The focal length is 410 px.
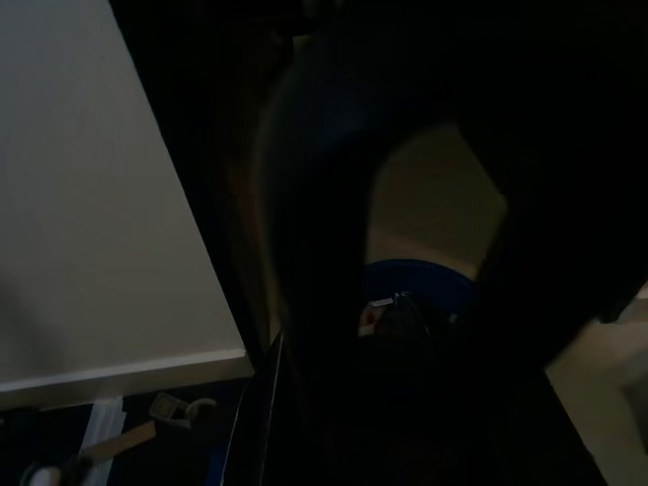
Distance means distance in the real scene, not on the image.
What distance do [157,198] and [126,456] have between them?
44.4 cm

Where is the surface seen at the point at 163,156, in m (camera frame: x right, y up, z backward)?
(-0.176, 0.088, -0.449)

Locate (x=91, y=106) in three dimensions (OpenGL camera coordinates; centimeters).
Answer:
(-23.1, 12.9, -40.7)

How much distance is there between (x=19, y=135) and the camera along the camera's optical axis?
0.419 metres

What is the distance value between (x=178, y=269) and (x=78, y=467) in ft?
1.206

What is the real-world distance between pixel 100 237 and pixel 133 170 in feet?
0.367

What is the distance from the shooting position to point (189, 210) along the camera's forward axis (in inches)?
19.58

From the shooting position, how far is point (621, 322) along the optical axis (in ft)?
2.636

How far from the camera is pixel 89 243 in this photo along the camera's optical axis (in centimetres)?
51.4

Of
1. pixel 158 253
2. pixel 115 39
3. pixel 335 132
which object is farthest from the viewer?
pixel 158 253

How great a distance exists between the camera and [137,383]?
70.3 centimetres

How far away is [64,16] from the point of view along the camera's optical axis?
14.00 inches

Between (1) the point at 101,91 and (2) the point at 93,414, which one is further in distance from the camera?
(2) the point at 93,414

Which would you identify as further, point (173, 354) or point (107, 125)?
point (173, 354)

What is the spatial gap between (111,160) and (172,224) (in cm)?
10.1

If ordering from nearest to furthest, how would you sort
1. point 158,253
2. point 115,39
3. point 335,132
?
point 335,132 < point 115,39 < point 158,253

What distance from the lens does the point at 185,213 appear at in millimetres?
499

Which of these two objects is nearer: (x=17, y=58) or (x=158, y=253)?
(x=17, y=58)

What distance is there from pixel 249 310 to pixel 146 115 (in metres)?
0.326

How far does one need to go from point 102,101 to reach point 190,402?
20.08 inches

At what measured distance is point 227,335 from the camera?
66.9cm

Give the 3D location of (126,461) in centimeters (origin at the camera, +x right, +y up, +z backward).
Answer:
(-31.3, -35.2, -64.7)

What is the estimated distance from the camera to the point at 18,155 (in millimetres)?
433
